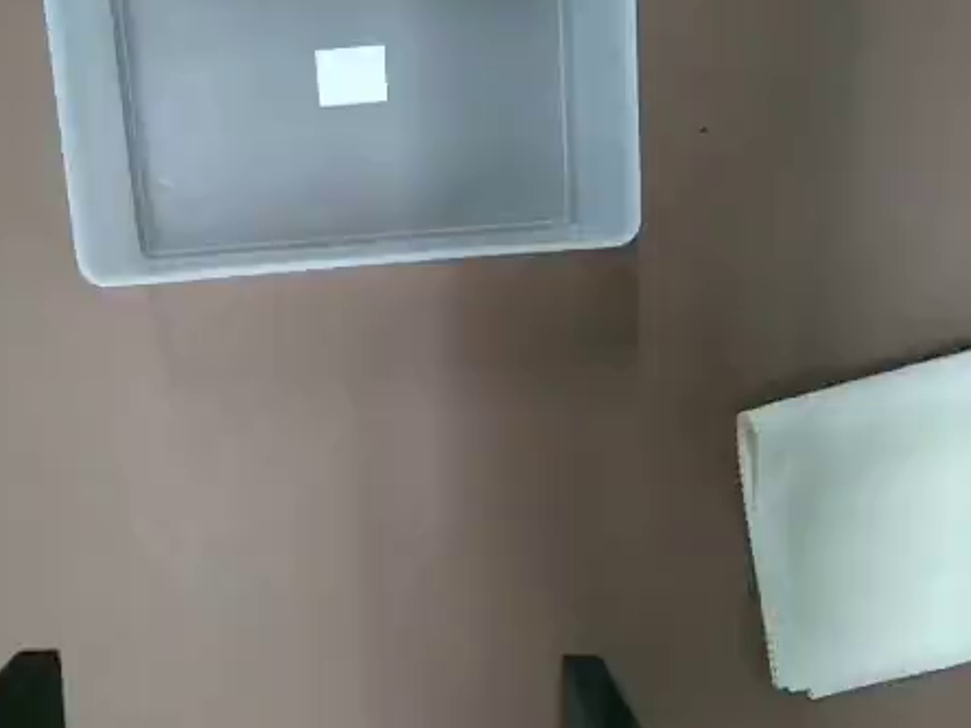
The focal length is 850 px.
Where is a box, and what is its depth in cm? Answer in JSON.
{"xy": [335, 77], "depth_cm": 56.5}
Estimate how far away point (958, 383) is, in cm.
58.8
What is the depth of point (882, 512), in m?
0.60
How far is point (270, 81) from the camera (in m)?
0.56
